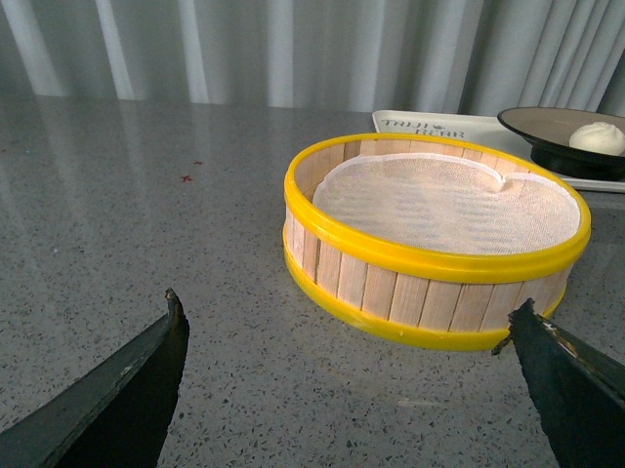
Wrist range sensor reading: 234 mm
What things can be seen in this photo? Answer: A round yellow-rimmed basket with a pale lining, a cream tray, a dark round pan or bowl holding a whitish round item, and two dark gripper fingers on a speckled grey surface.
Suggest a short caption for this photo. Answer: Yellow-rimmed basket on a grey speckled surface
How far is pixel (322, 124) located from pixel (446, 111), in cm? Return JSON. Answer: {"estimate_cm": 23.7}
Estimate how far from the lens the steamer basket @ (435, 240) is. Use cm. Return JSON. Answer: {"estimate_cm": 29.0}
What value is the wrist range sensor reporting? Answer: 234 mm
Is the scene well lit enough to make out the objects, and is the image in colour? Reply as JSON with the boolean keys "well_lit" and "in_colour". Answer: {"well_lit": true, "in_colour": true}
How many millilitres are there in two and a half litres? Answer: There are 2,500 millilitres in two and a half litres.
